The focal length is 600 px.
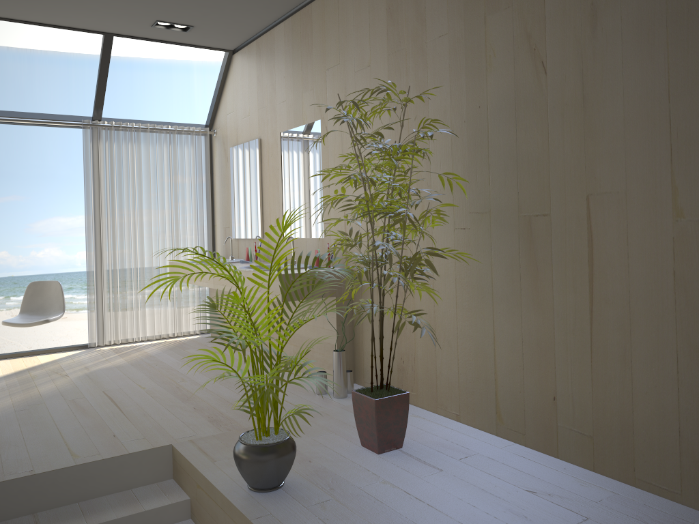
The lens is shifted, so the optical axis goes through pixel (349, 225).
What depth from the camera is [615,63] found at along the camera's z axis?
2.42 m

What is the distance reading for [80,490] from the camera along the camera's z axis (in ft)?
9.12

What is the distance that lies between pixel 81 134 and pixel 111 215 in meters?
10.5

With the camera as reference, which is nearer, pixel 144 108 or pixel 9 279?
pixel 9 279

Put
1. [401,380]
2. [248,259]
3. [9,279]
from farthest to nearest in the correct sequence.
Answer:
[9,279]
[248,259]
[401,380]

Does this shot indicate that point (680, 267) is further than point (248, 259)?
No

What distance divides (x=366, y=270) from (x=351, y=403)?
3.85ft

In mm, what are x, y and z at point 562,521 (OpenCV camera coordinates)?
(749, 1043, 2129)

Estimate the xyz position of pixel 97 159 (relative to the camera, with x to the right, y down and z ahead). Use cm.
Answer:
(-231, -60, 554)

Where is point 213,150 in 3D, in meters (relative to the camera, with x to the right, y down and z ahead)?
(-1.40, -0.78, 6.23)

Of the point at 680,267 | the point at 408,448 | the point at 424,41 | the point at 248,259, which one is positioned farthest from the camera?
the point at 248,259

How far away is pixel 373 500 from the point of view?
91.9 inches

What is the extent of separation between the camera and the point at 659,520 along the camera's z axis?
6.95 feet

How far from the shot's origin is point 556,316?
2.68m

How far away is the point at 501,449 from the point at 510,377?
335mm

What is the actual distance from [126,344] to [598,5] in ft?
16.2

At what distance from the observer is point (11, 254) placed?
14.2 meters

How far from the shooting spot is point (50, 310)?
5.10 metres

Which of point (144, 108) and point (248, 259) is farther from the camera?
point (144, 108)

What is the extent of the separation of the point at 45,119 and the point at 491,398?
15.0ft

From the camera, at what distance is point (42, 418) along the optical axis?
3501 millimetres

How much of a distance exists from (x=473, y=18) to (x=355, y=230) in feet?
5.14

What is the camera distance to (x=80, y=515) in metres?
2.65
